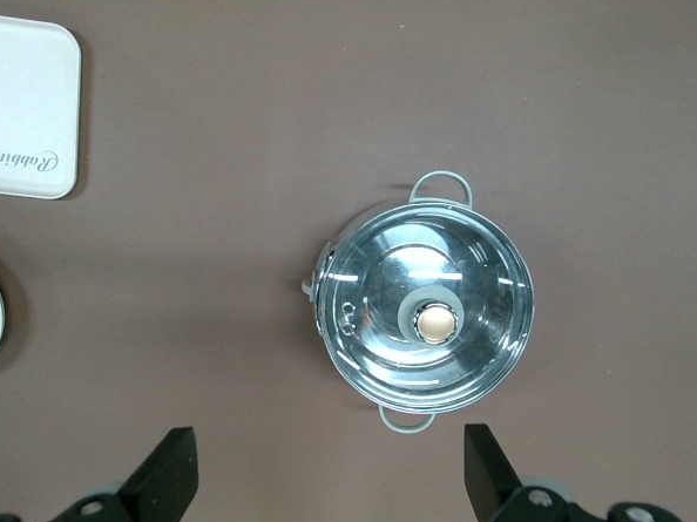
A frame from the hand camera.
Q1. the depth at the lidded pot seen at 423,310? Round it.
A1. 45cm

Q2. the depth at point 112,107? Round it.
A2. 60cm

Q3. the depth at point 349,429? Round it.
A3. 65cm

